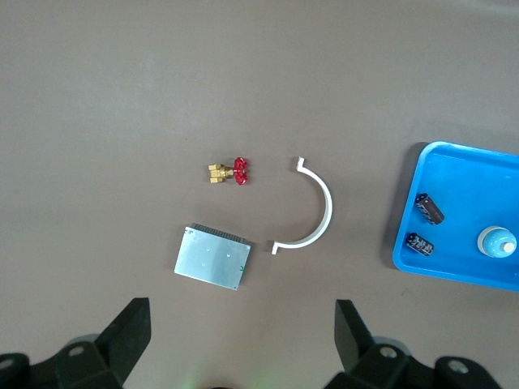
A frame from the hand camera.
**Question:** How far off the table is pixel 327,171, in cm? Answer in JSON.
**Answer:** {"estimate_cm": 0.0}

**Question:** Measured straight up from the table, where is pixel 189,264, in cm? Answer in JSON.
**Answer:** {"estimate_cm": 3.3}

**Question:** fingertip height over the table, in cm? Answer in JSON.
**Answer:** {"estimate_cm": 46.7}

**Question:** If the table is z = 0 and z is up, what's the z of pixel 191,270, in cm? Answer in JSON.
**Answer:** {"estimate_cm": 3.3}

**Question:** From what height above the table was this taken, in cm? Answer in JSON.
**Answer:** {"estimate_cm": 61.7}

